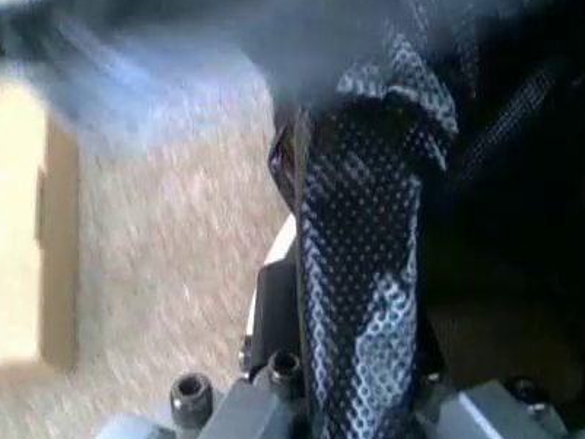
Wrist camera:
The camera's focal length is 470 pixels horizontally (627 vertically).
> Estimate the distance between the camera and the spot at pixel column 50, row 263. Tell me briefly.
About 35 cm from the camera.
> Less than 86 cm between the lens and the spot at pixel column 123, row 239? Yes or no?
yes
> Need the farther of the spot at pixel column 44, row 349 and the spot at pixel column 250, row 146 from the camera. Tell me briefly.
The spot at pixel column 250, row 146 is farther.
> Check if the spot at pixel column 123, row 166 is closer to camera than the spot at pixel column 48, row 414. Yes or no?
no
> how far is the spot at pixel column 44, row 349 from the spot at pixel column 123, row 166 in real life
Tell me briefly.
Estimated: 15 cm.
